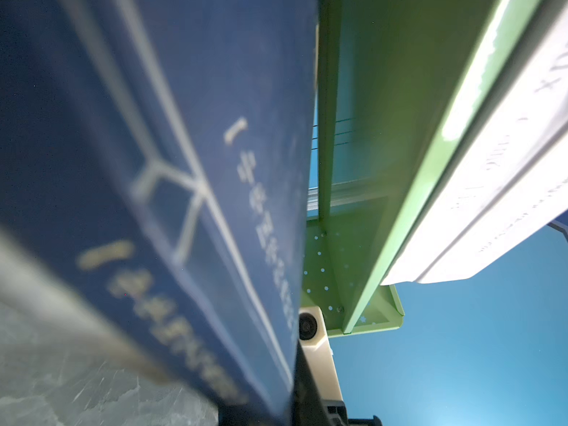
depth reading for the spot at pixel (443,363): 22.6in
depth of the spot at pixel (396,309): 15.0in
the spot at pixel (493,370) observed depth: 22.1in
the spot at pixel (341,312) observed depth: 15.2in
the spot at pixel (402,370) distance to camera: 22.7in
